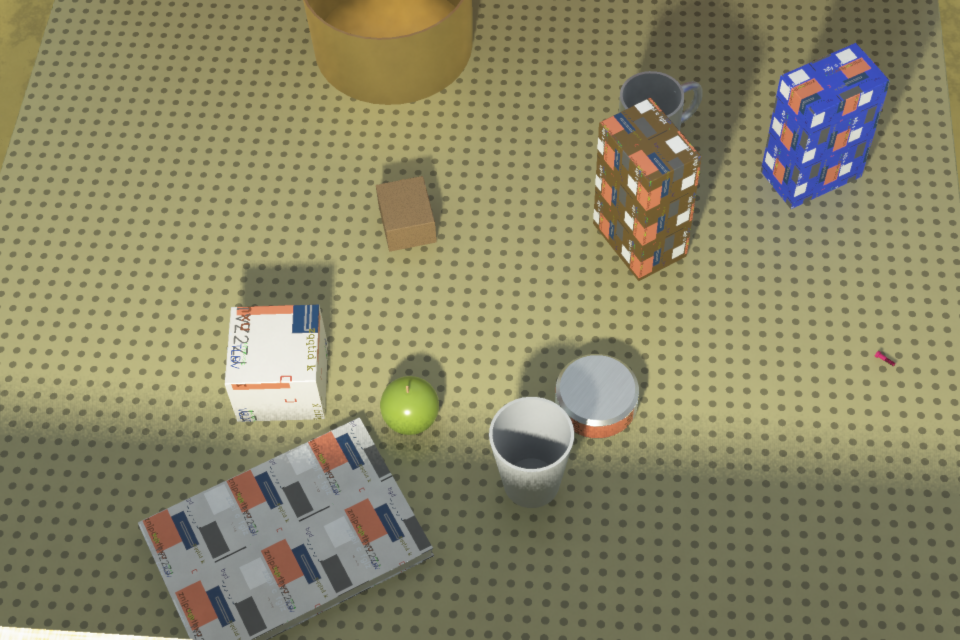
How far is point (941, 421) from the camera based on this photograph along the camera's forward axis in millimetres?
1545

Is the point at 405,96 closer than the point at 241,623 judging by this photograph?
No

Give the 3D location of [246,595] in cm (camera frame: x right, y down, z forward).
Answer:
(-22.4, 26.4, 144.5)

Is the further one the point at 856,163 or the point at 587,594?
the point at 856,163

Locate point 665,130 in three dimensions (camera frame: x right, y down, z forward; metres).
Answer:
(0.189, -0.193, 1.532)

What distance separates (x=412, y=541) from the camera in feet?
4.824

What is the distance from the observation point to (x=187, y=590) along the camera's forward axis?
4.757ft

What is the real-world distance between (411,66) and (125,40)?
15.05 inches

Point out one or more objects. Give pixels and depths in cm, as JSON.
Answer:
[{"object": "cup", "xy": [531, 446], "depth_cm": 151.4}, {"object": "book", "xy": [286, 539], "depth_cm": 147.5}]

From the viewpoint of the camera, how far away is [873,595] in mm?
1446

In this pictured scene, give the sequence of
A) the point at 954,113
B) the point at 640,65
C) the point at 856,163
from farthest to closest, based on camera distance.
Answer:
the point at 954,113
the point at 640,65
the point at 856,163

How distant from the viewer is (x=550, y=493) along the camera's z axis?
1.484 m

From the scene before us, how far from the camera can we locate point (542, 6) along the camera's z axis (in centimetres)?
187.1

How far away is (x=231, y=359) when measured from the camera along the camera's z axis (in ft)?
4.974

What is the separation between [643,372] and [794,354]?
0.530 ft

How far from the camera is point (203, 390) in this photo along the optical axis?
159.0 cm

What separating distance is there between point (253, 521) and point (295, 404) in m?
0.129

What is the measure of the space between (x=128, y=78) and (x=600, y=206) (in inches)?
24.04
